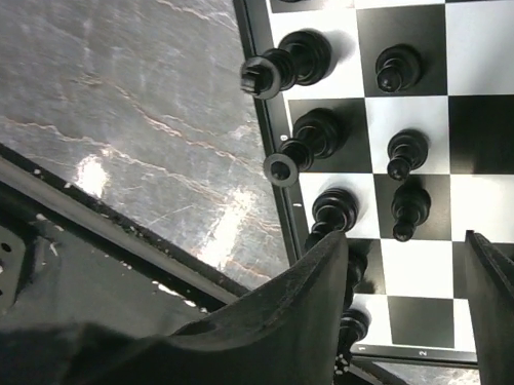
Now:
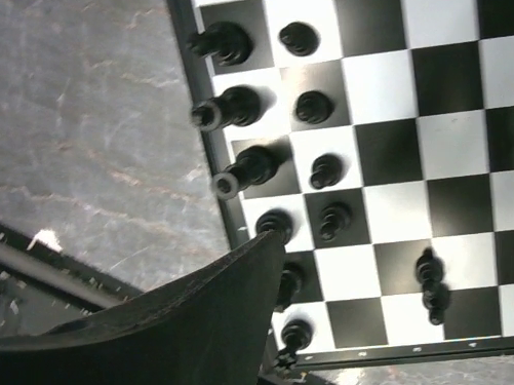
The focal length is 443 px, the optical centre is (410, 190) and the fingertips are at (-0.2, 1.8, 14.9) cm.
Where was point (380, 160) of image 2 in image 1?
[476, 144]
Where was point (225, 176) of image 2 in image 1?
[282, 158]
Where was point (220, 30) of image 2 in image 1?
out of view
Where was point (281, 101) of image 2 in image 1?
[358, 53]
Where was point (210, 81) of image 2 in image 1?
[267, 20]
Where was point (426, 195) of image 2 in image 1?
out of view
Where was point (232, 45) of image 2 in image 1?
out of view
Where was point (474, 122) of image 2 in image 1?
out of view
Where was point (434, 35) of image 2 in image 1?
out of view
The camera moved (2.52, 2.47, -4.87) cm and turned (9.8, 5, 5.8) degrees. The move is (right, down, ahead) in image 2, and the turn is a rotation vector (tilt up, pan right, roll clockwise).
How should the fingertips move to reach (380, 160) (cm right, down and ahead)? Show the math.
Match in image 1: (476, 144)
Lens distortion: small
Corrected for the turn = (476, 144) rotated by (-9.8, -5, -5.8) degrees = (436, 216)
Parallax in x = 436 - 380 = 56 px
Pixels from centre = 436 - 410 = 26 px
Depth = (focal length × move right - pixels from centre × move ahead) / parallax = (443 × 2.52 - 26 × (-4.87)) / 56 = (1116.36 - (-126.62)) / 56 = 1242.98 / 56 = 22.2 cm
Right of the camera = (x - centre x) × depth / focal length = (380 - 410) × 22.2 / 443 = -1.5 cm
Down from the camera = (y - centre y) × depth / focal length = (160 - 190) × 22.2 / 443 = -1.5 cm
Offset = (right, down, depth) - fingertips = (-1.5, -1.5, 22.2) - (-0.2, 1.8, 14.9) = (-1.3, -3.3, 7.3) cm
Between the fingers? no
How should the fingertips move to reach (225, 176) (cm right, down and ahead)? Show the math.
Match in image 1: (282, 158)
Lens distortion: small
Corrected for the turn = (282, 158) rotated by (-9.8, -5, -5.8) degrees = (239, 250)
Parallax in y = 250 - 176 = 74 px
Pixels from centre = 250 - 190 = 60 px
Depth = (focal length × move down - pixels from centre × move ahead) / parallax = (443 × 2.47 - 60 × (-4.87)) / 74 = (1094.21 - (-292.2)) / 74 = 1386.41 / 74 = 18.7 cm
Right of the camera = (x - centre x) × depth / focal length = (225 - 410) × 18.7 / 443 = -7.8 cm
Down from the camera = (y - centre y) × depth / focal length = (176 - 190) × 18.7 / 443 = -0.6 cm
Offset = (right, down, depth) - fingertips = (-7.8, -0.6, 18.7) - (-0.2, 1.8, 14.9) = (-7.6, -2.4, 3.8) cm
Between the fingers? no
